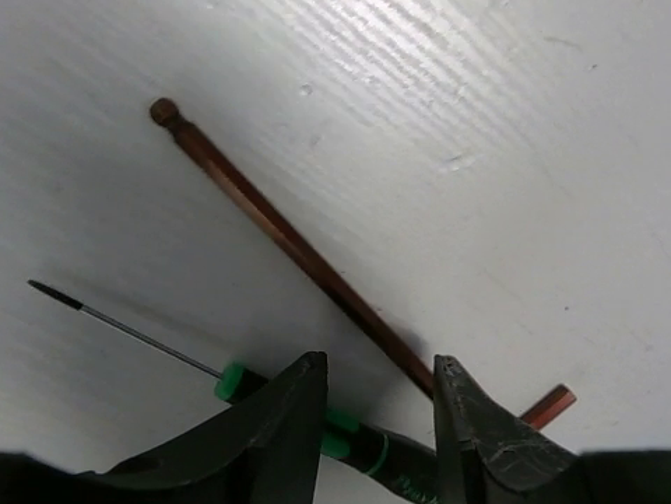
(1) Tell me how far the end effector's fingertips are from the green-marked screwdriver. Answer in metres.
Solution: about 0.030 m
